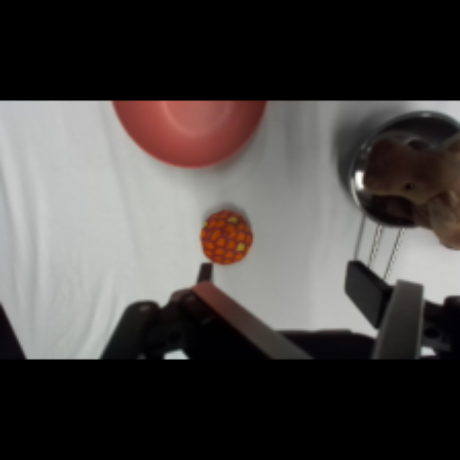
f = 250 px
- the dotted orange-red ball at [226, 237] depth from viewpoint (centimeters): 32.4
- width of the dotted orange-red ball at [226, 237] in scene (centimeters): 6.6
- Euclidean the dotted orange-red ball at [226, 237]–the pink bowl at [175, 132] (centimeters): 15.5
